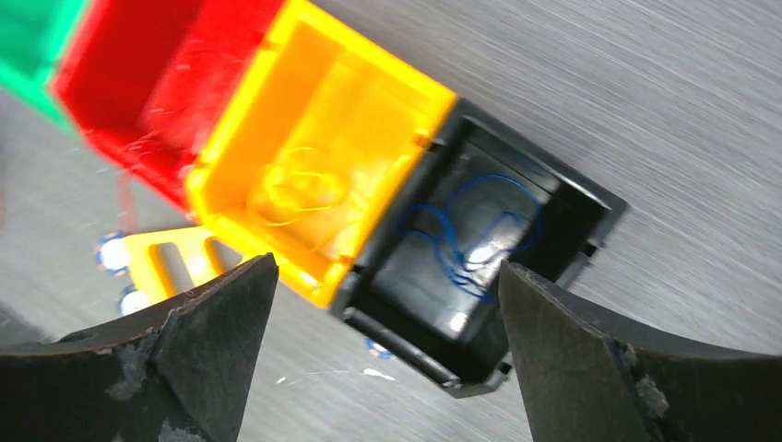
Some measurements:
[request] Would the red plastic bin at [159, 54] get closer to the centre if the camera's view shifted right?
[reply] no
[request] To push the poker chip at [112, 257] aside, should the gripper travel along the left or right part of the frame?
[reply] left
